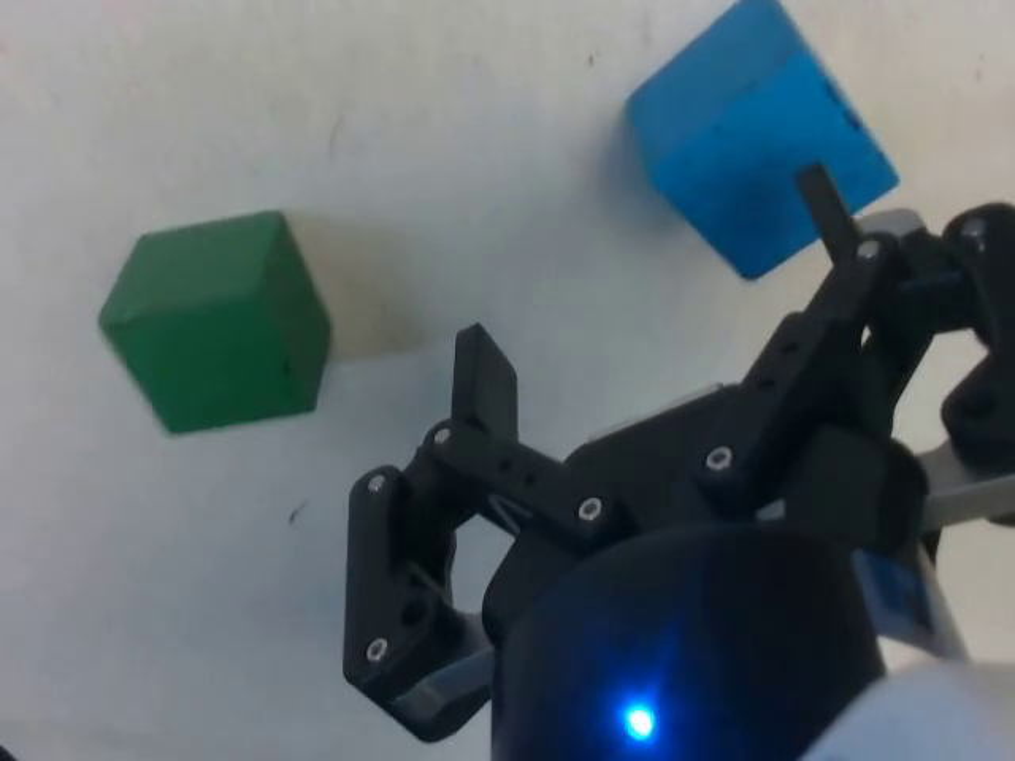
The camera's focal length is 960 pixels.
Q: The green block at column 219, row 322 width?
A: Around 6.9 cm across.
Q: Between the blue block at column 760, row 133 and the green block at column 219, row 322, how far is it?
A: It comes to 16.0 cm.
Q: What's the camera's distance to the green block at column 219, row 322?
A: It's 28.4 cm away.
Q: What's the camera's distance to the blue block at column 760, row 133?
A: Its depth is about 24.4 cm.
